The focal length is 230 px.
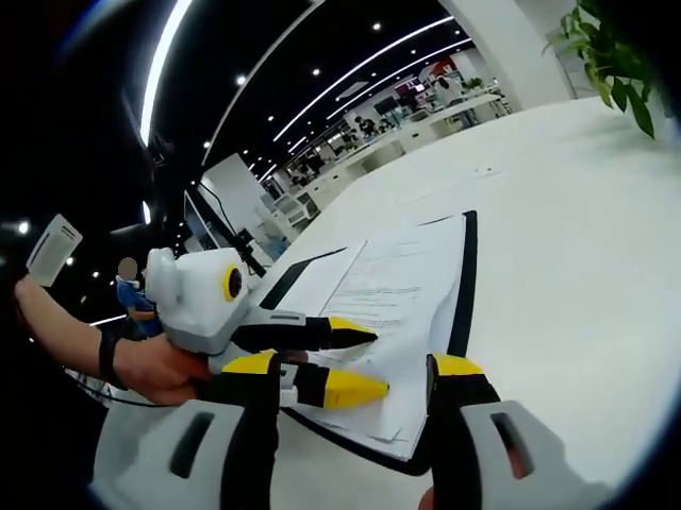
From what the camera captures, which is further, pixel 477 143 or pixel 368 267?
pixel 477 143

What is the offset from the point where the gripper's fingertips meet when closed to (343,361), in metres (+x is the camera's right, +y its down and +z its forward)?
(-0.010, 0.040, 0.083)

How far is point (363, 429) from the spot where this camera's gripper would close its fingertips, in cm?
6.6

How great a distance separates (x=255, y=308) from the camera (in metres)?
0.204

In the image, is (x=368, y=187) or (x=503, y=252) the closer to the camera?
(x=503, y=252)

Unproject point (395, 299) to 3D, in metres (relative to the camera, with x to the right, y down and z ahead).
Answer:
(0.051, 0.043, 0.243)

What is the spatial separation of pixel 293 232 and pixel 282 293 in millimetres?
3211

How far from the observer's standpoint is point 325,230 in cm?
69.6

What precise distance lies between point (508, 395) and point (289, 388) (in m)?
0.148

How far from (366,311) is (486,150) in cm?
51.3

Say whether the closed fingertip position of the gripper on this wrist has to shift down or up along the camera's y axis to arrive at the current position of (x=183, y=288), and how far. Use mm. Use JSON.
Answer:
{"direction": "up", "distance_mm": 42}

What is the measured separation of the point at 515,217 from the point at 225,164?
5.280 meters

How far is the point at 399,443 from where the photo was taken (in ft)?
0.365

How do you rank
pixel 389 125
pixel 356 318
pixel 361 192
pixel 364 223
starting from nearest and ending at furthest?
pixel 356 318 → pixel 364 223 → pixel 361 192 → pixel 389 125

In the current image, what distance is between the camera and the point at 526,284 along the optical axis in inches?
6.08

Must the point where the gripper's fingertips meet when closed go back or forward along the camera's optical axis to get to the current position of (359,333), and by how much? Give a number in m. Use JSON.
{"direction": "forward", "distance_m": 0.082}

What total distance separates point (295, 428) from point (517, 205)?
37.7 centimetres

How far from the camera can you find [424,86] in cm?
357.9

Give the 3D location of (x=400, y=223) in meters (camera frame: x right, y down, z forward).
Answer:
(0.097, -0.069, 0.410)

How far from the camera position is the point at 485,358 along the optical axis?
0.134m

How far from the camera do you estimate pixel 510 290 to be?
0.163 meters

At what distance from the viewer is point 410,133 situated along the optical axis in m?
1.992

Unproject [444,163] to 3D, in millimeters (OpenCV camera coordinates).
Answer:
(266, -271, 547)

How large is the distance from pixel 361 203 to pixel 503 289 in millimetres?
575

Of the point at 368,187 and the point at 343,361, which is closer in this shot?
the point at 343,361

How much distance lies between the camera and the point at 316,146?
5.229 metres

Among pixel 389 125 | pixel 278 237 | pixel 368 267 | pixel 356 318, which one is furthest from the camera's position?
pixel 389 125
